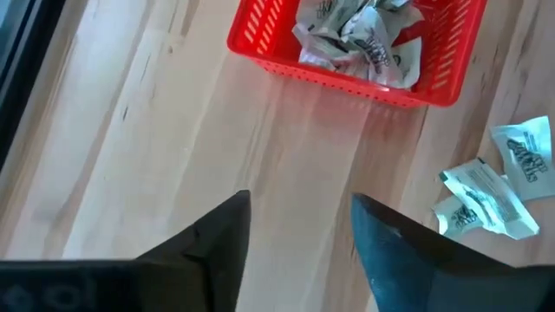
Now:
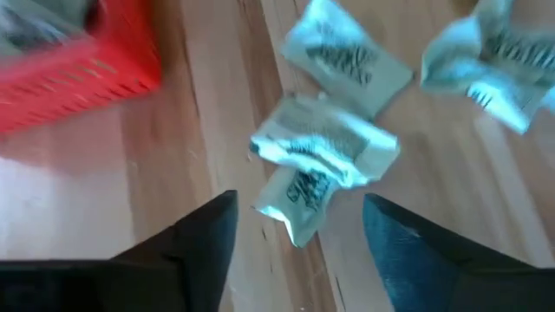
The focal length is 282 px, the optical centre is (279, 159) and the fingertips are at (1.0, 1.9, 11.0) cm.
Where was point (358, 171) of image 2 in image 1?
[505, 228]
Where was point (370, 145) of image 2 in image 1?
[520, 220]
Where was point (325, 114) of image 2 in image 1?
[502, 189]
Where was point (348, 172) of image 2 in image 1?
[496, 224]
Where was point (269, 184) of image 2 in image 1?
[444, 202]
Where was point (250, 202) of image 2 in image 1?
[430, 206]
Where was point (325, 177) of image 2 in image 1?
[476, 216]
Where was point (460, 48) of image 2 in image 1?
out of view
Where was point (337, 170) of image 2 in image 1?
[490, 219]
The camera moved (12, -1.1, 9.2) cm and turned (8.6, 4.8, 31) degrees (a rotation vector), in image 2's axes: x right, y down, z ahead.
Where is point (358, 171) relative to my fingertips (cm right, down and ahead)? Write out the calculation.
Match in image 1: (505, 228)
Lens distortion: small
Without the rotation = (505, 228) rotated by (-8.6, -4.8, -31) degrees = (486, 150)
Parallax in x = 486 - 358 = 128 px
Pixels from centre = 486 - 279 = 207 px
Depth = (focal length · move right - pixels from centre · move ahead) / parallax = (282 · 12 - 207 · 9.2) / 128 = (3384 - 1904.4) / 128 = 1479.6 / 128 = 11.6 cm
Right of the camera = (x - centre x) · depth / focal length = (358 - 279) · 11.6 / 282 = 3.2 cm
Down from the camera = (y - centre y) · depth / focal length = (171 - 159) · 11.6 / 282 = 0.5 cm
From the fingertips = (right, down, depth) - fingertips = (3.2, 0.5, 11.6) - (1.0, 1.9, 11.0) = (2.2, -1.4, 0.6) cm
If I closed now, would that point be between the fingertips? maybe
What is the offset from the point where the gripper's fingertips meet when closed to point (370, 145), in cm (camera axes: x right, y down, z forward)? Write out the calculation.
Match in image 1: (520, 220)
Lens distortion: small
Without the rotation = (520, 220) rotated by (-8.6, -4.8, -31) degrees = (492, 136)
Parallax in x = 492 - 370 = 122 px
Pixels from centre = 492 - 279 = 213 px
Depth = (focal length · move right - pixels from centre · move ahead) / parallax = (282 · 12 - 213 · 9.2) / 122 = (3384 - 1959.6) / 122 = 1424.4 / 122 = 11.7 cm
Right of the camera = (x - centre x) · depth / focal length = (370 - 279) · 11.7 / 282 = 3.8 cm
Down from the camera = (y - centre y) · depth / focal length = (145 - 159) · 11.7 / 282 = -0.6 cm
From the fingertips = (right, down, depth) - fingertips = (3.8, -0.6, 11.7) - (1.0, 1.9, 11.0) = (2.8, -2.5, 0.7) cm
If I closed now, would that point be between the fingertips? no
